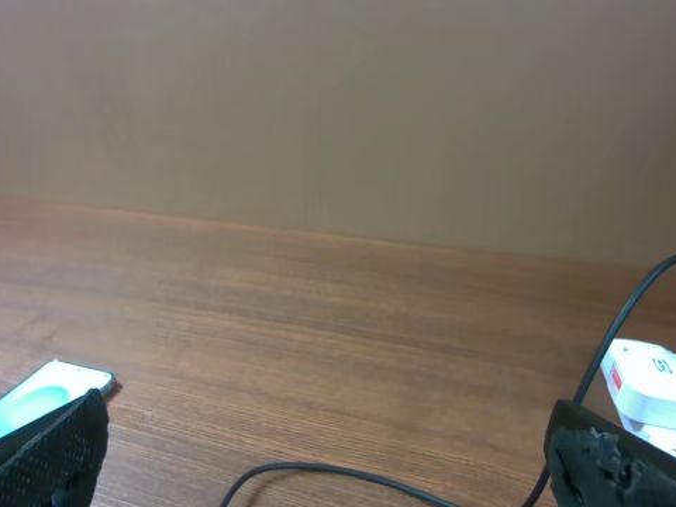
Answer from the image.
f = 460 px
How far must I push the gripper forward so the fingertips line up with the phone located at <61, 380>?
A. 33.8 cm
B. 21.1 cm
B

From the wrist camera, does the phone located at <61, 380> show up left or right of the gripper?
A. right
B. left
B

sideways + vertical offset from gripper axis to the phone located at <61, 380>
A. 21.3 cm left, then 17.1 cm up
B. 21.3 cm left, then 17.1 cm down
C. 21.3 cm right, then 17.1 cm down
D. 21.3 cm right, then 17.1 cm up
B

